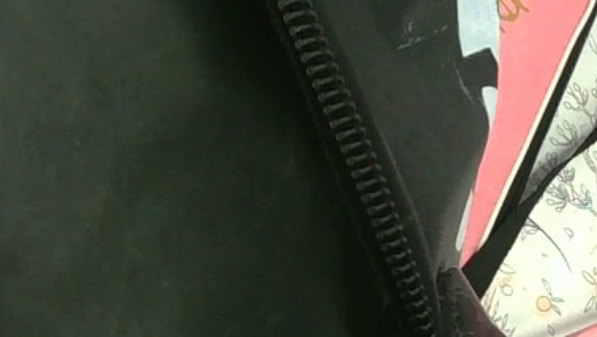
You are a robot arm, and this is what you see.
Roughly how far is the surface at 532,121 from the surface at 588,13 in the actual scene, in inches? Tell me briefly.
approx 2.8 inches
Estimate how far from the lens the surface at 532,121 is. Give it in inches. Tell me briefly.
About 13.4 inches.
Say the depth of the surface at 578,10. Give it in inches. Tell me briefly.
13.9 inches from the camera.
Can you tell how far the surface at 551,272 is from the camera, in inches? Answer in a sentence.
The camera is 13.6 inches from the surface at 551,272.
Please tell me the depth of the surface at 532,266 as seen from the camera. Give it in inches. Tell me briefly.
Close to 13.6 inches.
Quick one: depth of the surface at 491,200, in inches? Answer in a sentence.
The depth is 13.1 inches.
